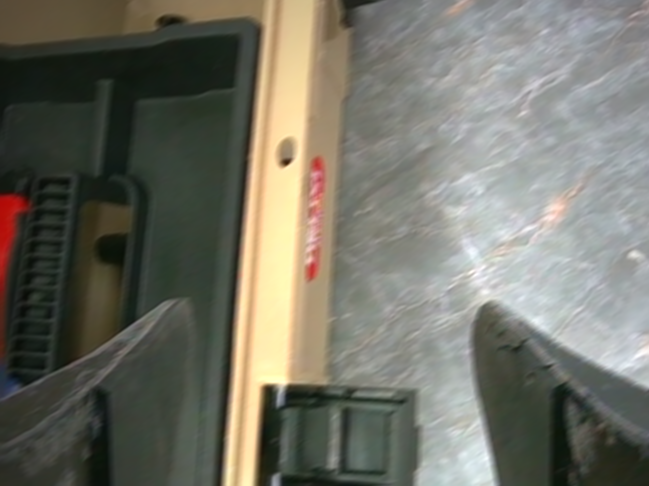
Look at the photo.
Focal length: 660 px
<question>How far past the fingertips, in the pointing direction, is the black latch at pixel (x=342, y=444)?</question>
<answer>Along where the gripper points, the separation between its tips and the black latch at pixel (x=342, y=444) is 4.1 centimeters.</answer>
